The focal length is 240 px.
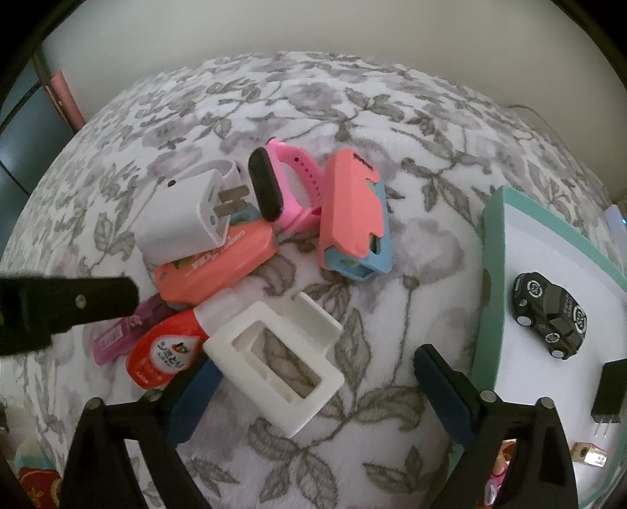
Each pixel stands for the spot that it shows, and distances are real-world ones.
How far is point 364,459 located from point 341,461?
0.012 m

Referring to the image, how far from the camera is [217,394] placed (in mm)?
106

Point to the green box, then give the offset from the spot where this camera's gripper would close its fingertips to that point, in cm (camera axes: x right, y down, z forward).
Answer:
(490,281), offset (9.3, -3.3, -2.2)

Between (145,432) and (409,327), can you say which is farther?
(409,327)

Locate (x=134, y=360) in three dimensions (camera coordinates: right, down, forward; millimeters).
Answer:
(-90, 42, 88)

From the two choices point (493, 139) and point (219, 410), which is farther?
point (493, 139)

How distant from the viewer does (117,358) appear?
111mm

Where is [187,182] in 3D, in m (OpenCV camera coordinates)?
(-0.067, -0.048, 0.105)

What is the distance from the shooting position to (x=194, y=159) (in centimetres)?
17.3

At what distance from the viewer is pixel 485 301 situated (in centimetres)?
10.8

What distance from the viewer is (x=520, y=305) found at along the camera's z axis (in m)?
0.102

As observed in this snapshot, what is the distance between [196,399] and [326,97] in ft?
0.894

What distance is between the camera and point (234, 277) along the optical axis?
117 mm

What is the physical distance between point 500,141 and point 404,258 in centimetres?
21.3

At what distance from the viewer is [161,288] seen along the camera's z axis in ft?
0.351

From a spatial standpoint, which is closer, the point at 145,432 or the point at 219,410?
the point at 145,432

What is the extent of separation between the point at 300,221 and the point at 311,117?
0.141m

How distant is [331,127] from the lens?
0.567 ft
